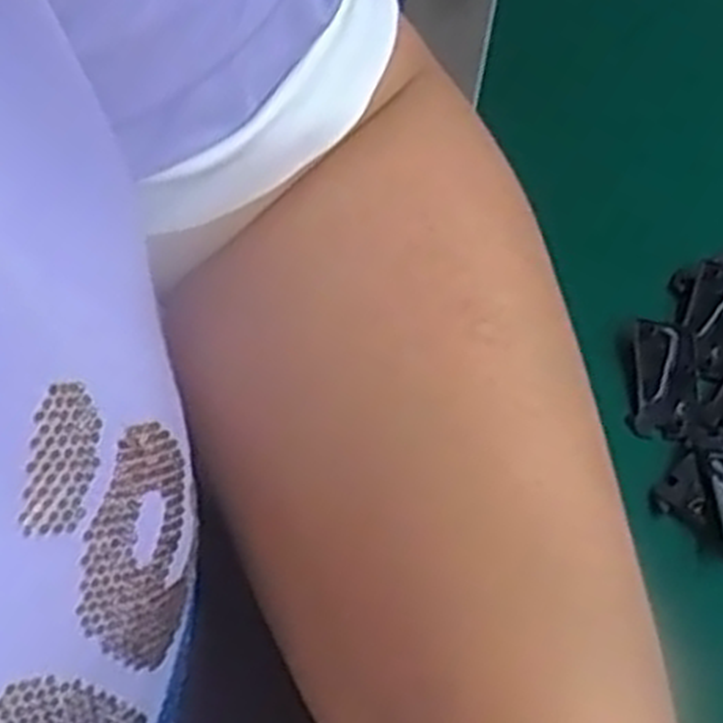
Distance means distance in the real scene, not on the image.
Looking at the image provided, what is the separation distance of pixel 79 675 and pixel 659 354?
172 millimetres

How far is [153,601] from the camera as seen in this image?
8.12 inches

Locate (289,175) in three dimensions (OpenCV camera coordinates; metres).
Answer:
(-0.015, -0.041, 0.241)

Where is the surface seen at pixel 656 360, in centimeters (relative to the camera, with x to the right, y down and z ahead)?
(8.1, 0.0, 29.2)

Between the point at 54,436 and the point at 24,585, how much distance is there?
0.079ft

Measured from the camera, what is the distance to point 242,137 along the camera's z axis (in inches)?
8.88

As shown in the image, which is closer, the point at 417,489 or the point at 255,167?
the point at 417,489

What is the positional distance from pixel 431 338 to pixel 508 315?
19 mm

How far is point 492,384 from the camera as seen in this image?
0.219 m

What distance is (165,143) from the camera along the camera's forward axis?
0.219m

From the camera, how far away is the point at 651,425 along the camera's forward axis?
0.286 m

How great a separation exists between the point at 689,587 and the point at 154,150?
0.158 m

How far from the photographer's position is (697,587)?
25.9 centimetres

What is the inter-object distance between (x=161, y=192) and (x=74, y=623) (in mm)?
86

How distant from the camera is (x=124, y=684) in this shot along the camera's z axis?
0.670 feet

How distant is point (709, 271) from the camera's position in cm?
30.4

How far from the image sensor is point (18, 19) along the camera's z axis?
180 millimetres

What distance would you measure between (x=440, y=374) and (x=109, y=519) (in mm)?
70

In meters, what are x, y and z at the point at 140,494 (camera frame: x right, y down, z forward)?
(-0.038, 0.023, 0.199)
